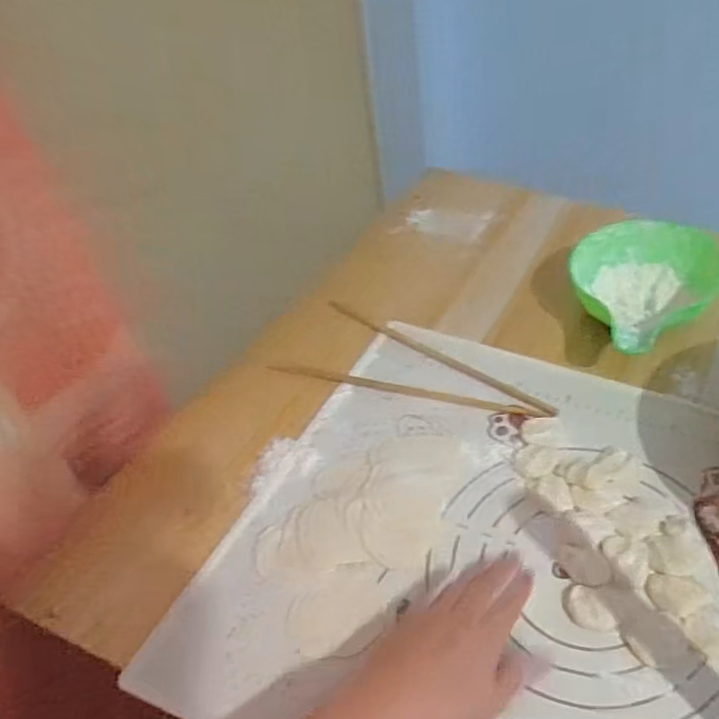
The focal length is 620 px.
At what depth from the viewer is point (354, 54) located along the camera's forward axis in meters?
1.169

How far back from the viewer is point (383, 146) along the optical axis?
1236 mm

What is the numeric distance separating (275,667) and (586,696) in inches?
8.22

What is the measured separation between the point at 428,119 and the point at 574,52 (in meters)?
0.283

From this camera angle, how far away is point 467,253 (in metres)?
0.741

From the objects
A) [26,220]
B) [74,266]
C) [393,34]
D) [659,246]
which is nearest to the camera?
[26,220]

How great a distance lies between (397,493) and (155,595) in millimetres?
196

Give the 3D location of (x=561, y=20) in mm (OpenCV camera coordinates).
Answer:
(365, -583, 1173)

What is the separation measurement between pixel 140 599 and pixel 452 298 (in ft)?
1.377

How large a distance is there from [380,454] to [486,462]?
8.9 cm

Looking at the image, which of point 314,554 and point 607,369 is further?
point 607,369

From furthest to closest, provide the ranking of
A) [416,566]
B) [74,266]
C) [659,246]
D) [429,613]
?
[659,246] > [74,266] > [416,566] > [429,613]

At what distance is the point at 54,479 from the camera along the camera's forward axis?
52.3 cm

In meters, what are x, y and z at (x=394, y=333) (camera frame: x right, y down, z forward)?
(0.038, -0.022, 0.634)

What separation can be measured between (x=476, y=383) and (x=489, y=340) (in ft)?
0.219

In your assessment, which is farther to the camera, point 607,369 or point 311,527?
point 607,369

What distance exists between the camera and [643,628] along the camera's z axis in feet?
1.243

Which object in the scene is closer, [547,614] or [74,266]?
[547,614]

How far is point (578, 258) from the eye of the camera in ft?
2.089

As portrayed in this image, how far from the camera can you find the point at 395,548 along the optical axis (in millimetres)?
454

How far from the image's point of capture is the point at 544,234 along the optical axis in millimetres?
739

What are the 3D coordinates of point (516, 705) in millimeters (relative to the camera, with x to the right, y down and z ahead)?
(98, 219, 355)

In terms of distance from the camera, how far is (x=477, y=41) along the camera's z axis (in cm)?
117.3
